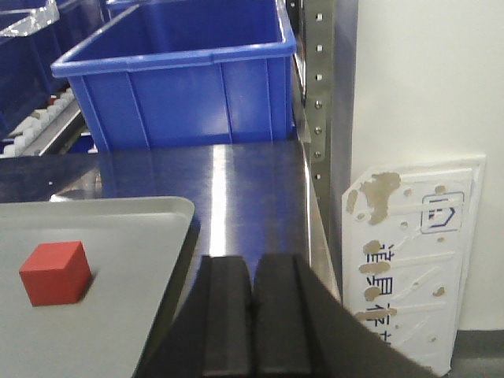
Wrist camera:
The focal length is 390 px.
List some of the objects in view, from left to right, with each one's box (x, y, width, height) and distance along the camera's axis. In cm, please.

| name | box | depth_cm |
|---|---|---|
| gray tray | [0, 197, 194, 181] | 37.2 |
| blue plastic bin | [0, 0, 103, 138] | 82.1 |
| red cube | [19, 241, 72, 65] | 29.5 |
| blue plastic bin | [52, 0, 243, 150] | 56.6 |
| white sign board | [343, 158, 141, 218] | 89.0 |

